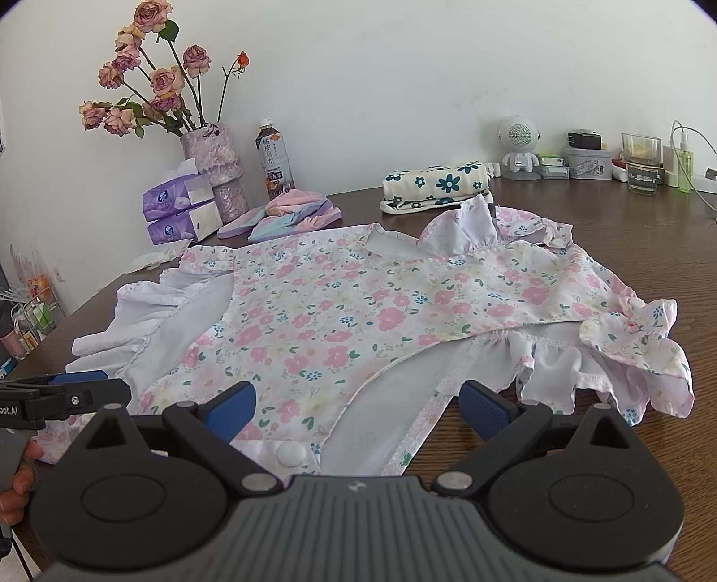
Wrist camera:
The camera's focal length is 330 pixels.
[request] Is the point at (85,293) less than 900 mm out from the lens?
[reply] nope
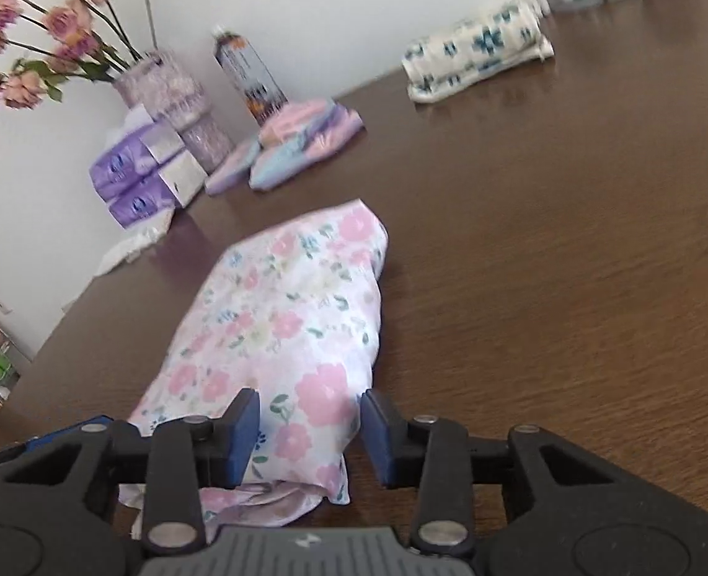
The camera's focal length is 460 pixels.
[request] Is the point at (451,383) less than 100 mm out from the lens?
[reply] nope
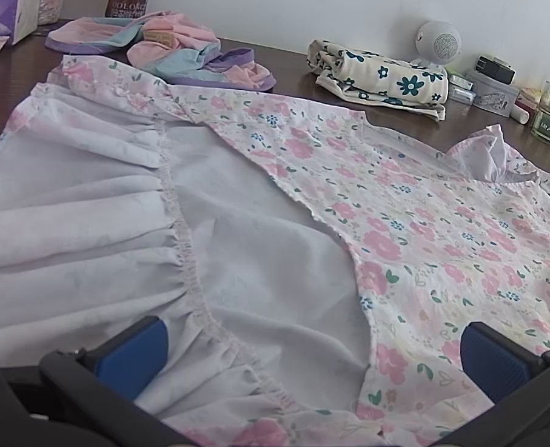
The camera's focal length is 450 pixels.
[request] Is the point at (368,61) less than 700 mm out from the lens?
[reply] yep
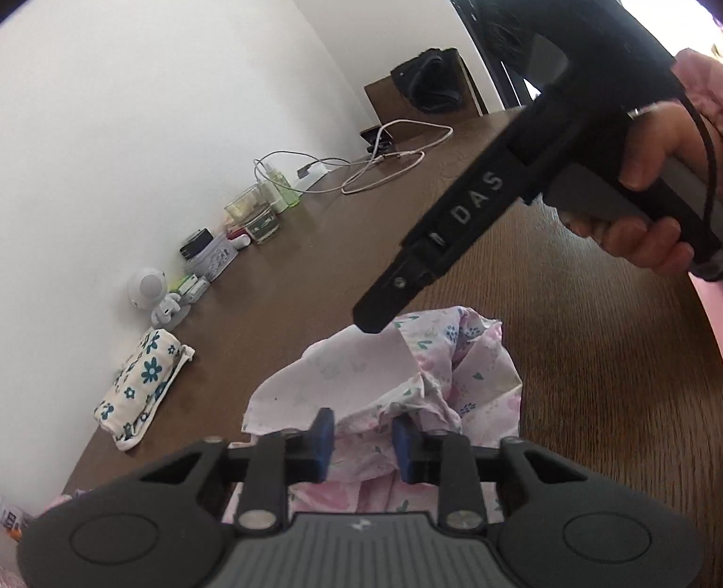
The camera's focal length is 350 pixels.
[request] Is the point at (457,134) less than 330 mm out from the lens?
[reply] nope
